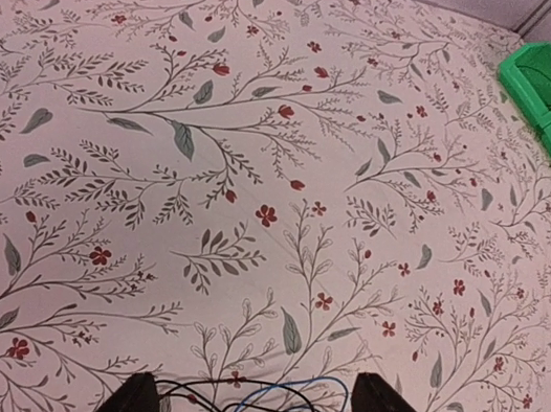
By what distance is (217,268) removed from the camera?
0.25 meters

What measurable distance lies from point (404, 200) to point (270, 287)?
6.16 inches

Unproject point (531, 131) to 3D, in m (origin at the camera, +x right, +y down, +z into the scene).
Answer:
(0.409, -0.120, 0.462)

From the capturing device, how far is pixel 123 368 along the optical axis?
20.3 centimetres

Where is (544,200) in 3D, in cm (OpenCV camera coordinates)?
(37.8, -1.0, 40.6)

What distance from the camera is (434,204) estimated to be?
332 mm

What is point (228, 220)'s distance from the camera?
265 mm

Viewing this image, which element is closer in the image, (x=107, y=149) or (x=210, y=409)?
(x=210, y=409)

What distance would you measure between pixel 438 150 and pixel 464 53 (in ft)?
0.80

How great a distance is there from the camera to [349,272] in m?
0.28

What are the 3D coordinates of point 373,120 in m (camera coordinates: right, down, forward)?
(0.100, -0.087, 0.349)

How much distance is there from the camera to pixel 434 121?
0.38 metres

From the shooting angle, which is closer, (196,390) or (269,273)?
(196,390)

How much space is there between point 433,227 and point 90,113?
1.068 ft

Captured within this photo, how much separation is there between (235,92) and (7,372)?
0.29 m

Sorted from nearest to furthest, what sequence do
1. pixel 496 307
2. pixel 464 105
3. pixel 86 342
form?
pixel 86 342
pixel 496 307
pixel 464 105

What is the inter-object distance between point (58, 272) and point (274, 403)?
0.581ft

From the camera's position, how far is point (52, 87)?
0.862 feet

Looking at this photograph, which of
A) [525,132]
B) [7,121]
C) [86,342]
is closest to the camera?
[86,342]

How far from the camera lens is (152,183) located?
0.847 ft

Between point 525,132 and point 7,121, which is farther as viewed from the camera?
point 525,132

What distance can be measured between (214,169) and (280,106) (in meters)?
0.09

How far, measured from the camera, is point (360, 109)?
35.0cm
